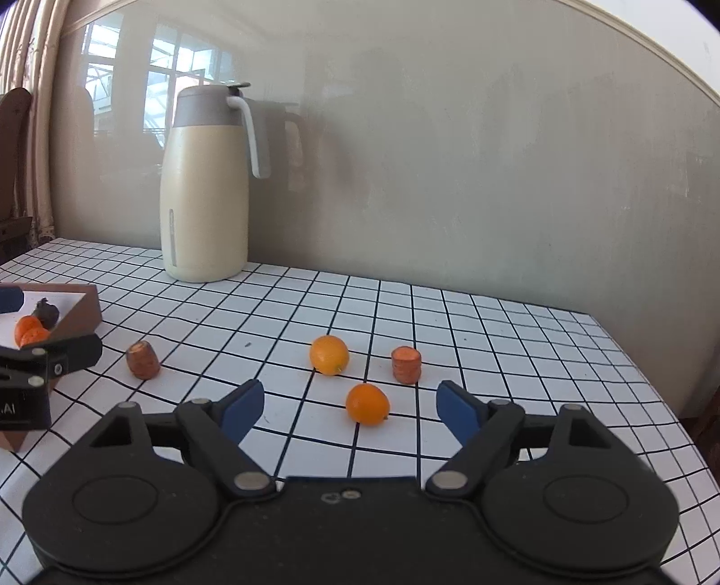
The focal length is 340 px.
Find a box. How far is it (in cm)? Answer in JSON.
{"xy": [85, 305], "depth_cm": 27.4}
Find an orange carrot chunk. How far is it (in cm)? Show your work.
Pixel: (406, 363)
Opposite edges: (406, 345), (406, 385)
Span in the image = 385 - 345 = 40 px
Real span ≈ 3.6 cm
Distance from the camera = focal length · real span / span in the image = 340 · 3.6 / 40 = 30.6 cm
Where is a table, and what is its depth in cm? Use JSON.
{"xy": [494, 324], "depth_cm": 41.5}
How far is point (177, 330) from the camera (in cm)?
32.6
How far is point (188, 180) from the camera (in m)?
0.371
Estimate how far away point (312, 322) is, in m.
0.376
